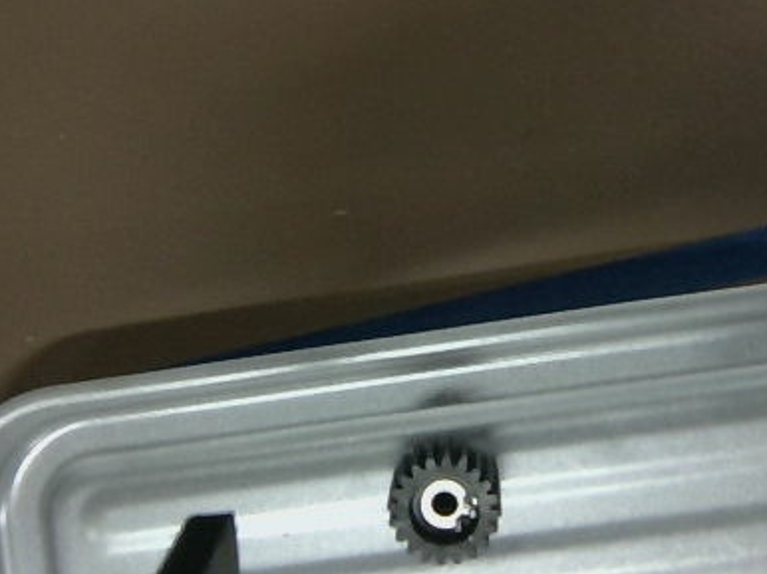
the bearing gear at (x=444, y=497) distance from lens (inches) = 7.2
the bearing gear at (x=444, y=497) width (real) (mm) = 22
